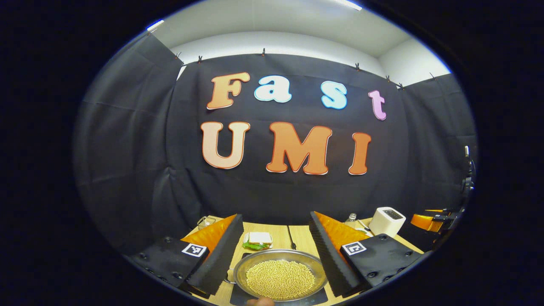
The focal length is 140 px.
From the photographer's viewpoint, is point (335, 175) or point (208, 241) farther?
point (335, 175)

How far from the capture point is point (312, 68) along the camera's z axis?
72.7 centimetres

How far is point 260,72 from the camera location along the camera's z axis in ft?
2.462

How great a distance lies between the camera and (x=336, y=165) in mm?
745

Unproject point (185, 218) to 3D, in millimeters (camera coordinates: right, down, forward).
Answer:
(-635, 541, 743)

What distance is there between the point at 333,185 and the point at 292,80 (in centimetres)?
78.7

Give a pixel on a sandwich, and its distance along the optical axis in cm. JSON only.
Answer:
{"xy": [257, 239], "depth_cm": 55.7}

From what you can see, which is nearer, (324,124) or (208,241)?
(208,241)

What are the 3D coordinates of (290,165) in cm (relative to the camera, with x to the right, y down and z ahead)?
(10.9, 7.6, 76.9)

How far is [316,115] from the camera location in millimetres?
727

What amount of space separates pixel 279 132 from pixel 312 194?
0.463m

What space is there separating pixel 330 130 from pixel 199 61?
1.160 m

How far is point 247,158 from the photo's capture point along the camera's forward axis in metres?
0.767

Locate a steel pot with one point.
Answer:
[276, 255]

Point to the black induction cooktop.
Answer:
[238, 296]

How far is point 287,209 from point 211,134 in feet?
2.332

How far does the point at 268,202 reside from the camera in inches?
31.37

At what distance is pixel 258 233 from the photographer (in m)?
0.612

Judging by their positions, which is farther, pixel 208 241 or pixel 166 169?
pixel 166 169

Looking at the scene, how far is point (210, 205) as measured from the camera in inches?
32.32
